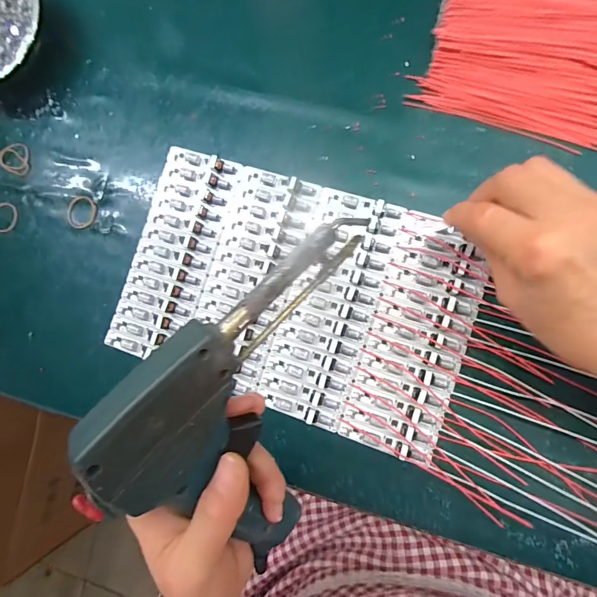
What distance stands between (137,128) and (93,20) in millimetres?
120

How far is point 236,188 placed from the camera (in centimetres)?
33.5

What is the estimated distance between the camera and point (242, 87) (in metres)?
0.343

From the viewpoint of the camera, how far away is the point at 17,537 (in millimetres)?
772

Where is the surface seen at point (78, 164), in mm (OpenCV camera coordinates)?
(-214, -131, 364)

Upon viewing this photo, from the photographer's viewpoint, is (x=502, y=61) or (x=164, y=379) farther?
(x=502, y=61)

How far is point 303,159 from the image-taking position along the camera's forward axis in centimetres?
33.0

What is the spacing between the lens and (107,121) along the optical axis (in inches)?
14.40

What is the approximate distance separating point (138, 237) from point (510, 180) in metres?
0.305

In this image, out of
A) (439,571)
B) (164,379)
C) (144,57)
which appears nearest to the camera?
(164,379)

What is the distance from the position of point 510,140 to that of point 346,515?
1.198 ft

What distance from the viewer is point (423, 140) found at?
312 mm

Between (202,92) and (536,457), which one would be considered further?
(202,92)

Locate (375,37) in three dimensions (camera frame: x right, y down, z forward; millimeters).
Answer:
(67, -226, 323)

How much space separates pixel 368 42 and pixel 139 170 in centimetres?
23.6

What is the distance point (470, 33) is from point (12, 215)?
1.466 feet

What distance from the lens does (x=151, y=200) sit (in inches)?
13.82

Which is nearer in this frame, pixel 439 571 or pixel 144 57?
pixel 439 571

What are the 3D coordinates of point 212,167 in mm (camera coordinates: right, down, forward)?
(-78, -118, 338)

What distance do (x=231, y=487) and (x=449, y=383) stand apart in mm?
193

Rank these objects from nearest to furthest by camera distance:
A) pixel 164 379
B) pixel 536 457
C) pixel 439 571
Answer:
pixel 164 379
pixel 536 457
pixel 439 571

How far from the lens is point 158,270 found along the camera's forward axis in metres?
0.342

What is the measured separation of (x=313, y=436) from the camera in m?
0.310
